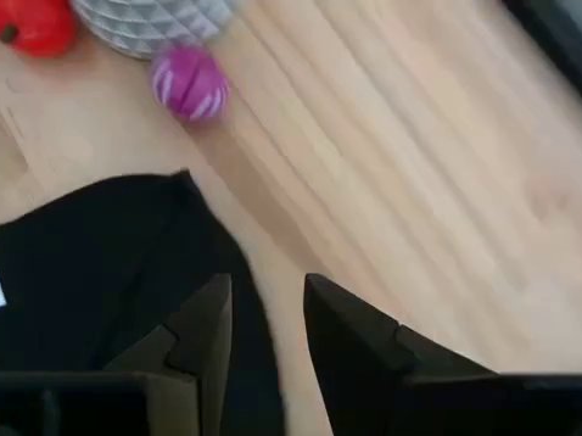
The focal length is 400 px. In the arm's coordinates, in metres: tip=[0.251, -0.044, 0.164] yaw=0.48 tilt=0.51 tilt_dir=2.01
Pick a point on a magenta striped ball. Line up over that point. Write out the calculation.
Magenta striped ball: at (188, 78)
Going straight down, the gripper lands at: (244, 286)
Error right in the image ≈ -0.039 m
Error up in the image ≈ 0.134 m
Image right, in the arm's axes = (cos(yaw), sin(yaw)) = (cos(0.48), sin(0.48)) = (0.887, 0.462)
Image up, in the arm's axes = (-sin(yaw), cos(yaw)) = (-0.462, 0.887)
Move = error right × image right + error up × image up = -0.039 × (0.887, 0.462) + 0.134 × (-0.462, 0.887) = (-0.097, 0.101) m
New position = tip + move = (0.251, -0.044) + (-0.097, 0.101) = (0.154, 0.057) m
Length of the move = √((-0.097)² + 0.101²) = 0.140 m
Lined up before the move (within 0.02 m)? 0.140 ≥ 0.02, so no
